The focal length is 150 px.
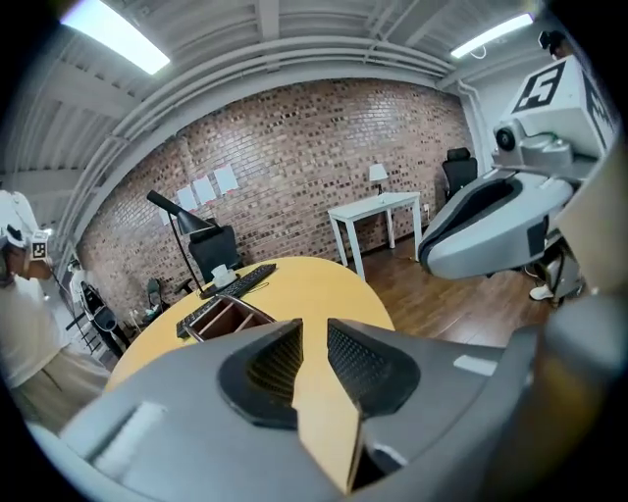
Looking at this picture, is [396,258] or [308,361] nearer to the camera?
[308,361]

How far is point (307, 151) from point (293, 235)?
997mm

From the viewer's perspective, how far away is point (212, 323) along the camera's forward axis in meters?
0.213

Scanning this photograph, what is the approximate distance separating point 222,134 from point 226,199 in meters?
0.766

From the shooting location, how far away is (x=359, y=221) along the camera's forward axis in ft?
6.074

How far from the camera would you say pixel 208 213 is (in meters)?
1.505

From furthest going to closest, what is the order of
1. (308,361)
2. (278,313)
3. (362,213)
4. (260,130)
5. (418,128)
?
(418,128)
(260,130)
(362,213)
(278,313)
(308,361)

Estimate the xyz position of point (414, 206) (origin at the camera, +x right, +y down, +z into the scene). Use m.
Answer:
(1.011, -0.426, 1.291)

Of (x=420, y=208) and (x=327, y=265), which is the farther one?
(x=420, y=208)

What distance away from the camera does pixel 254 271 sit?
2.043ft

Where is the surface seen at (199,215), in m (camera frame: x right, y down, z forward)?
(-1.361, -0.401, 1.490)

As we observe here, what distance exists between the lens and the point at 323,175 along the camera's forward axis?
160.4 cm

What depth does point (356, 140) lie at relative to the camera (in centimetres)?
153.2

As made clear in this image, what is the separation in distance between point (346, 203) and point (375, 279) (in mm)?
961

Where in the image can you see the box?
(221,317)

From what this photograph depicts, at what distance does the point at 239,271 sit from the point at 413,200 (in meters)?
1.562

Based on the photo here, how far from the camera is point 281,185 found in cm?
156.5

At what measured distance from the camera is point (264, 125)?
132.1 cm
